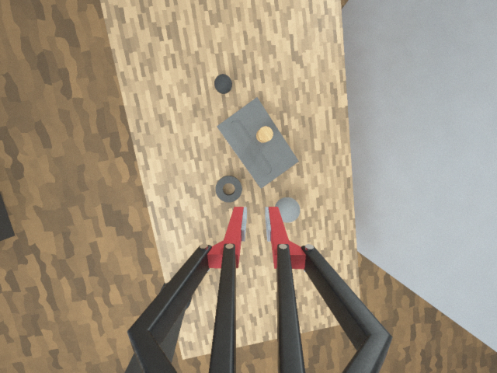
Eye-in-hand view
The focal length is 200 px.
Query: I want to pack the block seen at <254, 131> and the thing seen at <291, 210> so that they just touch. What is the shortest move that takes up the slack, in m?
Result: 0.052 meters
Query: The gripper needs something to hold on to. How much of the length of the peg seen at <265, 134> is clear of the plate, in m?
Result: 0.035 meters
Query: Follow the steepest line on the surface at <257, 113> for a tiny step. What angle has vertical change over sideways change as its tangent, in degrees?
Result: 0°
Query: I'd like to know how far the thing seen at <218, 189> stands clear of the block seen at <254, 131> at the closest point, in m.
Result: 0.034 meters
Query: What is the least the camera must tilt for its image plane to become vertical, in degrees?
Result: 80°
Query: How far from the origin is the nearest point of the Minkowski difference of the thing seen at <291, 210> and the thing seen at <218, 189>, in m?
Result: 0.094 meters
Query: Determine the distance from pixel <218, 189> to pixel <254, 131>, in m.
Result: 0.172 meters
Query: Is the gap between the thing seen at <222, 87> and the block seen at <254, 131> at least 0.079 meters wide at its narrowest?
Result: no
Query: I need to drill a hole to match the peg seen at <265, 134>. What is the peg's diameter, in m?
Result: 0.035 meters
